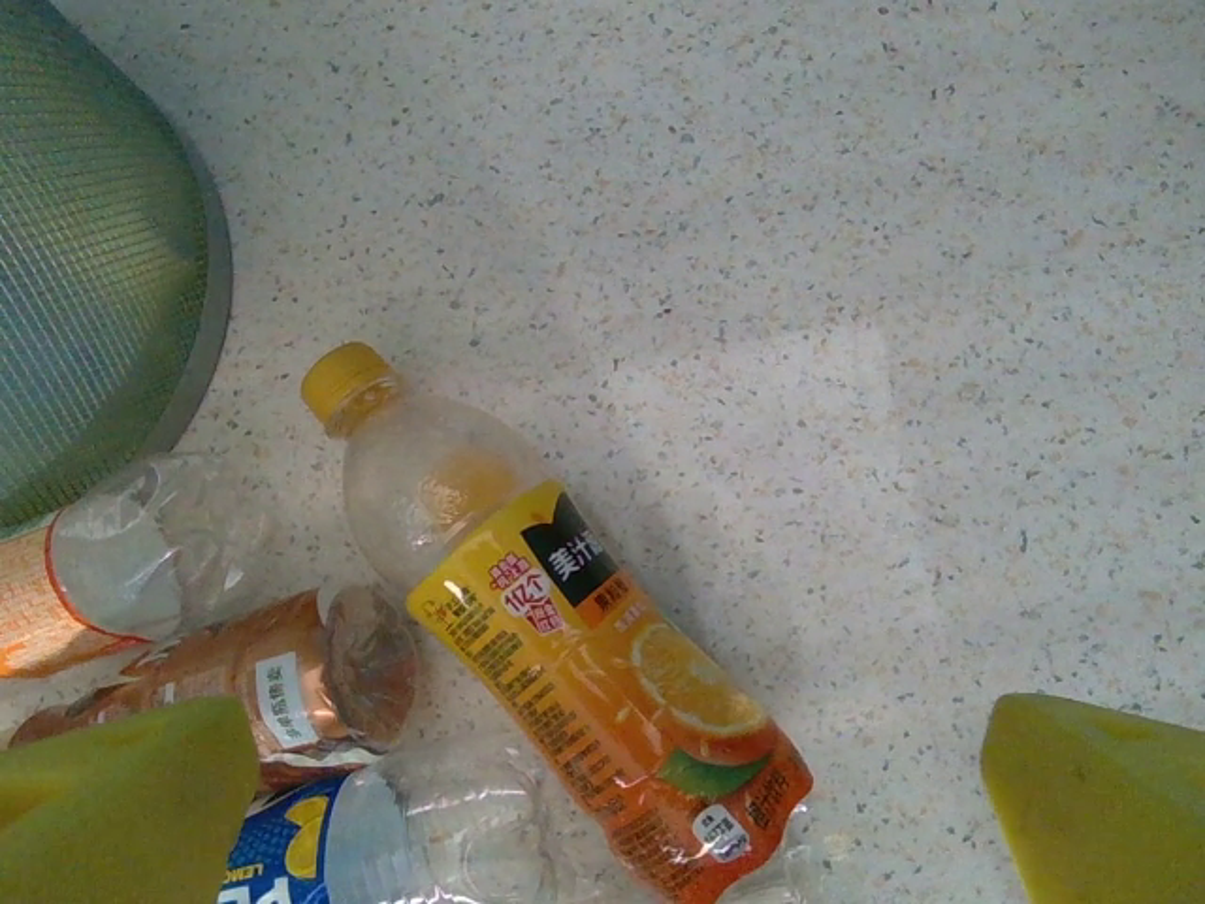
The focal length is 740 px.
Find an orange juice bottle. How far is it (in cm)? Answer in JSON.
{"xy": [680, 763], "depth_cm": 20.2}
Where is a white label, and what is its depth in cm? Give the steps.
Position in the image: (277, 692)
Endpoints: (269, 657), (294, 746)
Apparent size = sqrt((294 - 269)^2 + (746 - 657)^2) = 92 px
Actual size: about 2.7 cm
Depth = focal length * actual size / apparent size = 740 * 2.7 / 92 = 21.7 cm
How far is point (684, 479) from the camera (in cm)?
27.1
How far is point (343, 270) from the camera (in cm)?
29.3
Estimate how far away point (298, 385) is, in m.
0.290
